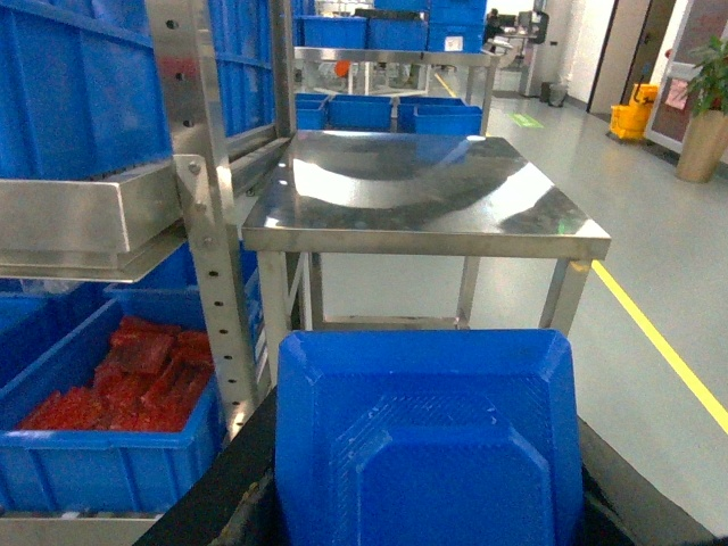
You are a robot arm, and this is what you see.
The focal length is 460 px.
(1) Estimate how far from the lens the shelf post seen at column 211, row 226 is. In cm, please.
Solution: 58.9 cm
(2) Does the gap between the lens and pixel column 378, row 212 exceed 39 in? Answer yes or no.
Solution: no
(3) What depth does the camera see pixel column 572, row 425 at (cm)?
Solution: 6.7 cm
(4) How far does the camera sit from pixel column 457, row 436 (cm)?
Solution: 6.1 cm
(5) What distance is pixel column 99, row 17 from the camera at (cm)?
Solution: 54.8 cm
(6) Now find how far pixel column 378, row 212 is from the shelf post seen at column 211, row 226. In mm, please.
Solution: 271 mm
